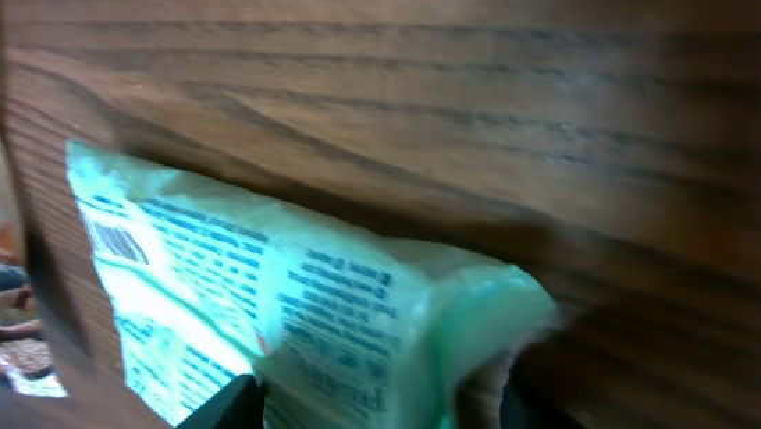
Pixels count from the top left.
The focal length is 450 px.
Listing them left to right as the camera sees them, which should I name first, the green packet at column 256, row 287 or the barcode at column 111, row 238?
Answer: The barcode.
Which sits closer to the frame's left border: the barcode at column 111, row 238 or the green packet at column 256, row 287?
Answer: The barcode.
